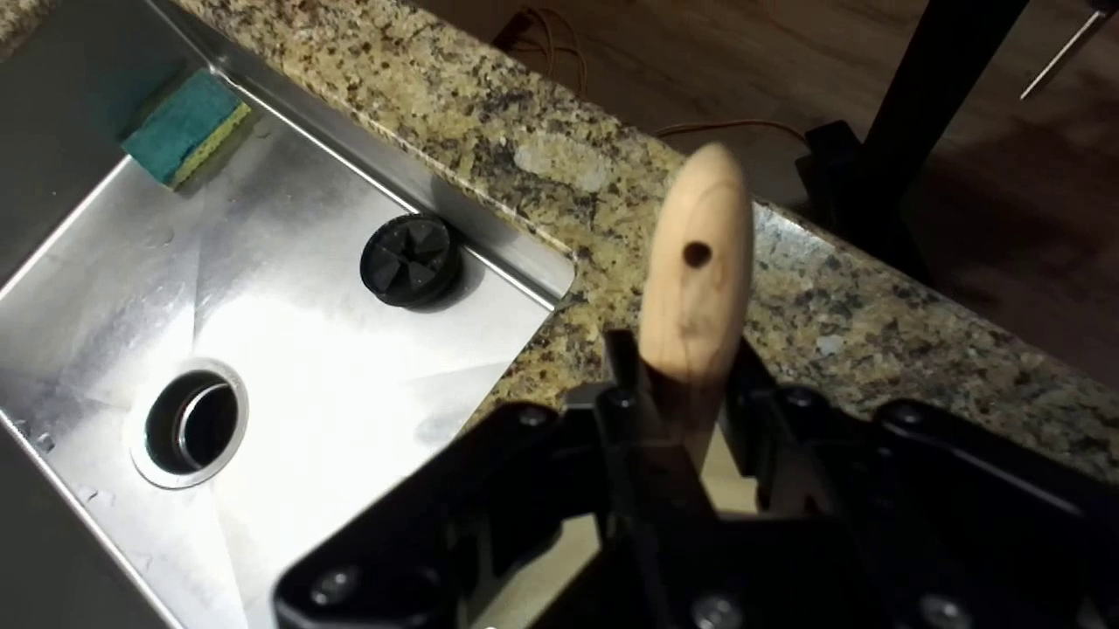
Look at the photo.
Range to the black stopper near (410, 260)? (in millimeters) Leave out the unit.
535
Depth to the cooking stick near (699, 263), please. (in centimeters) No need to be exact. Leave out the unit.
14
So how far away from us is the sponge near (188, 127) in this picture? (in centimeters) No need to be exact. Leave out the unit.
62
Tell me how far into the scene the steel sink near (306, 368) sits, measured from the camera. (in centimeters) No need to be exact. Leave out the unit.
56
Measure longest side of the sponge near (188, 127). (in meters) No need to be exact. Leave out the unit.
0.11
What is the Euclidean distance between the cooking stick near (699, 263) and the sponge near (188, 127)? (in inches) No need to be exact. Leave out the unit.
26
